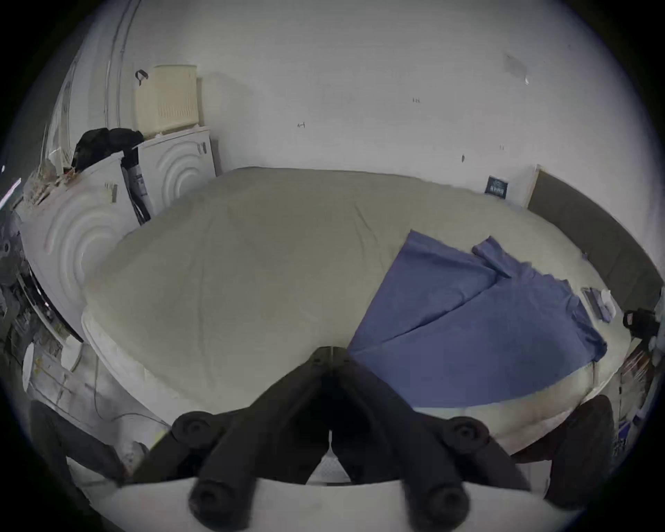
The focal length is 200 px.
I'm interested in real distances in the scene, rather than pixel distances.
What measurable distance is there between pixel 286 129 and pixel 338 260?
3.381ft

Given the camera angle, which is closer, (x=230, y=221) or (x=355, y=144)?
(x=230, y=221)

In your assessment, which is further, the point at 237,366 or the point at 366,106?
the point at 366,106

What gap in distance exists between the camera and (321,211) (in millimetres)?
545

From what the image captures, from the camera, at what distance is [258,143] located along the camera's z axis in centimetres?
102.9

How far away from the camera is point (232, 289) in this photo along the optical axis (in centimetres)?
31.5

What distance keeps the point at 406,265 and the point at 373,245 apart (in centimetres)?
9.0

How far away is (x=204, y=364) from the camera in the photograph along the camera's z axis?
0.210 m

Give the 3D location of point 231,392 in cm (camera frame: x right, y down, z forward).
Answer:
(-12.3, 15.3, 18.8)

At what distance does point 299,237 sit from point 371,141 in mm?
859

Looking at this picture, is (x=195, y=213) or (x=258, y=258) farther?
(x=195, y=213)

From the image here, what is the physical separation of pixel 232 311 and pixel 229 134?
4.278 feet

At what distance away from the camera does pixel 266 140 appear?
101.1cm

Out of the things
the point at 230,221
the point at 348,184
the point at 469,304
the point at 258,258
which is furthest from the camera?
the point at 348,184

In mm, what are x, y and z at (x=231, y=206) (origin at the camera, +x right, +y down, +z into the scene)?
(-338, -204, 584)

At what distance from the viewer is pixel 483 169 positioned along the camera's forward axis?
0.880 meters

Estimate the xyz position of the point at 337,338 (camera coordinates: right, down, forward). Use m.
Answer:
(0.006, 0.097, 0.253)

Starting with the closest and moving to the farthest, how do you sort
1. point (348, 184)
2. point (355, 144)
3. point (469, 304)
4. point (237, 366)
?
point (237, 366), point (469, 304), point (348, 184), point (355, 144)

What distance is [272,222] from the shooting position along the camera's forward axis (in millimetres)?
493

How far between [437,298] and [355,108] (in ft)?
3.496

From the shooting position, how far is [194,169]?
2.814 feet

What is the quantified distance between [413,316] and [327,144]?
106.8 cm

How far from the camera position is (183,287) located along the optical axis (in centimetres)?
31.0
